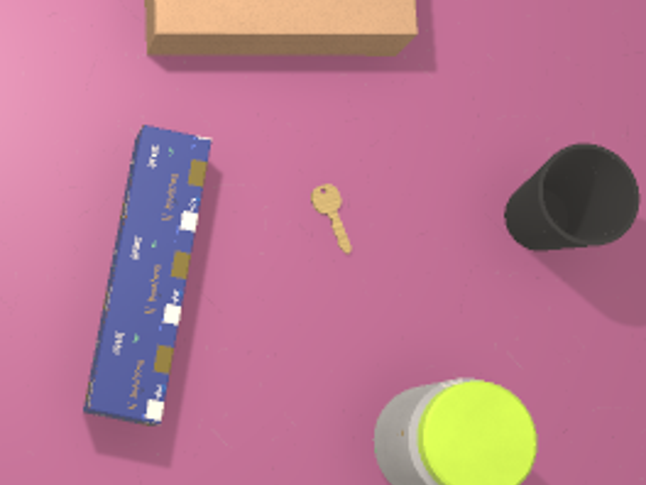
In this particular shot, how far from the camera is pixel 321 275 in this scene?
2.965 feet

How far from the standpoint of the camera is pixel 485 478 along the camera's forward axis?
0.809 meters

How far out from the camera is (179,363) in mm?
868

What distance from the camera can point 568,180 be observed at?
0.931 meters

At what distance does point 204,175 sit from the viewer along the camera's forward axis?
0.854 metres

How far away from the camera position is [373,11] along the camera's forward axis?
2.942 ft

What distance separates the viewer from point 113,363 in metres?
0.818

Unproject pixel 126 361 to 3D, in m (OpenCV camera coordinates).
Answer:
(-0.122, 0.074, 0.820)

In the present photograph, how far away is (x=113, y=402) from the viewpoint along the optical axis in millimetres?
813

